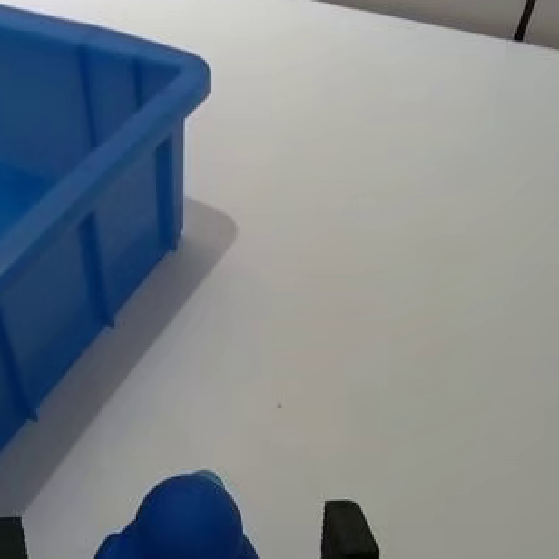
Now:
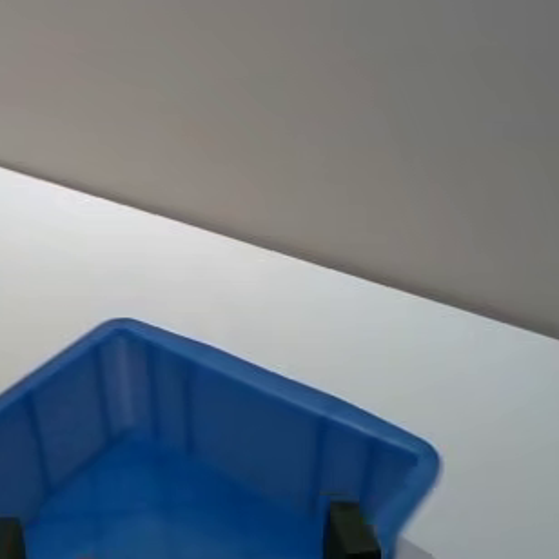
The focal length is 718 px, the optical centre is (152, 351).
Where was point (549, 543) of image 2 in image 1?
[352, 192]
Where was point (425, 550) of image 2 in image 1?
[222, 211]
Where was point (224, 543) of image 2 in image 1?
[0, 226]
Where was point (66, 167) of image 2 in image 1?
out of view
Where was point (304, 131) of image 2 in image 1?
out of view
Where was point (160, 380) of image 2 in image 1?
out of view
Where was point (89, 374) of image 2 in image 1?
out of view
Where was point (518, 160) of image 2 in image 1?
out of view
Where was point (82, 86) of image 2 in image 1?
out of view
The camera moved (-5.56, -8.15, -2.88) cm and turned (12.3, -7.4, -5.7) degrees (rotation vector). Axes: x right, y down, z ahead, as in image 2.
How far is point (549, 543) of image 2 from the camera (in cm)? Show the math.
In image 1: (352, 192)
Lens distortion: small
Without the rotation = (352, 192) rotated by (-12.3, 7.4, 5.7) degrees = (459, 371)
Shift in y = 371 - 543 = -172 px
Pixels from centre = 371 - 351 = 20 px
Depth = (focal length * move down - pixels from centre * move ahead) / shift = (718 * (-8.15) - 20 * (-2.88)) / (-172) = (-5851.7 - (-57.6)) / (-172) = -5794.1 / (-172) = 33.7 cm
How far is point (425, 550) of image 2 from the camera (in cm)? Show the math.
In image 1: (222, 211)
Lens distortion: small
Without the rotation = (222, 211) rotated by (-12.3, 7.4, 5.7) degrees = (322, 378)
Shift in y = 378 - 550 = -172 px
Pixels from centre = 378 - 351 = 27 px
Depth = (focal length * move down - pixels from centre * move ahead) / shift = (718 * (-8.15) - 27 * (-2.88)) / (-172) = (-5851.7 - (-77.76)) / (-172) = -5773.94 / (-172) = 33.6 cm
